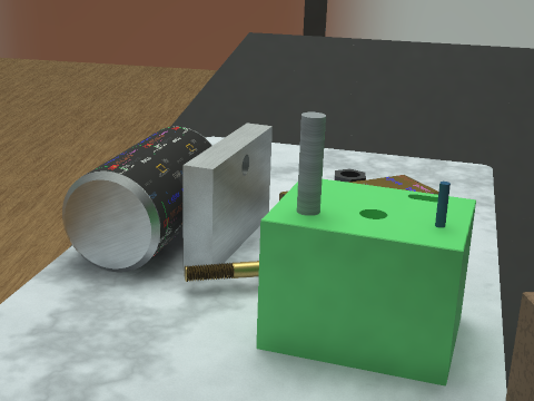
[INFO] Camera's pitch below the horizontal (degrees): 20
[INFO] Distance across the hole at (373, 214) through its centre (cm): 1.5
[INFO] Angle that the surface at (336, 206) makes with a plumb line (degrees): 90
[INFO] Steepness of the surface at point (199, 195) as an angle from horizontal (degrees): 90
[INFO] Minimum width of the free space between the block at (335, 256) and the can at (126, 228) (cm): 8.2
